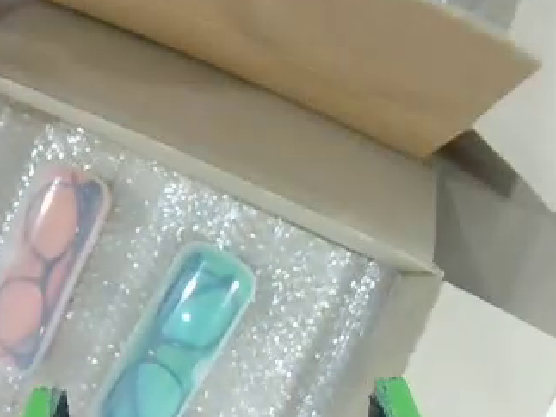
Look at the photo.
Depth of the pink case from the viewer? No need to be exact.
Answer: around 45 centimetres
